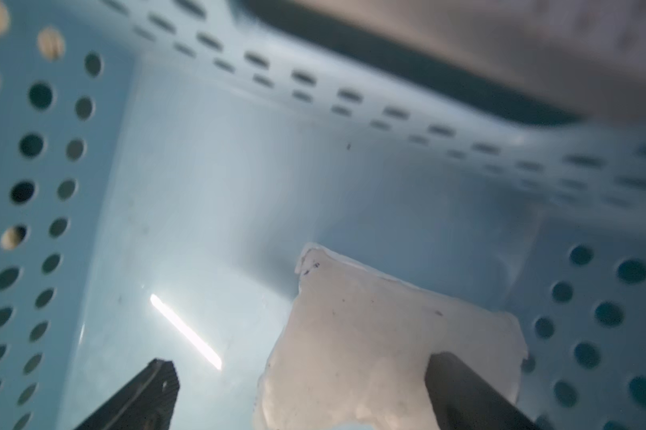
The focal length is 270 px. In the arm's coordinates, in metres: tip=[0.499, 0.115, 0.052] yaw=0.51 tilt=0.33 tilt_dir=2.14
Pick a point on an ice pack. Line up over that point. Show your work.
Ice pack: pixel (358, 351)
Spot straight below the gripper: (296, 376)
Error right in the image: about 0.021 m
Error up in the image: about 0.010 m
Image right, in the arm's axes = (cos(yaw), sin(yaw)) = (cos(0.51), sin(0.51)) = (0.873, 0.488)
Image up, in the arm's axes = (-sin(yaw), cos(yaw)) = (-0.488, 0.873)
Move = error right * image right + error up * image up = 0.021 * (0.873, 0.488) + 0.010 * (-0.488, 0.873) = (0.013, 0.019) m
New position = tip + move = (0.499, 0.115) + (0.013, 0.019) = (0.512, 0.134) m
Distance to move = sqrt(0.013^2 + 0.019^2) = 0.023 m
Lined up before the move (within 0.02 m)? 0.023 >= 0.02, so no
